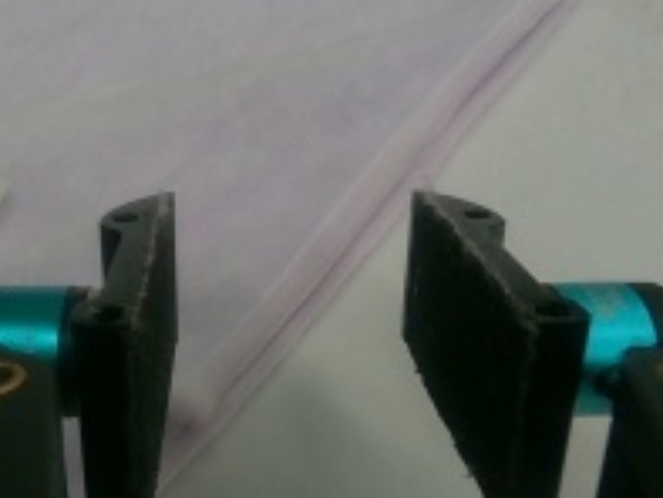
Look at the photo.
**Question:** distance from pixel (617, 79) to pixel (392, 395) in centimetres? Return JSON.
**Answer:** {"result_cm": 10.2}

**Question:** What is the distance between pixel (68, 52) and pixel (318, 274), measured point to point in centimetres? Return JSON.
**Answer:** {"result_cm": 8.9}

**Question:** From the camera, how far is pixel (21, 68) in centimetres? Return JSON.
**Answer:** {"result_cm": 17.2}

**Question:** Pixel (318, 274) is how far from the camera in centimetres? Return JSON.
**Answer:** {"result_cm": 14.7}

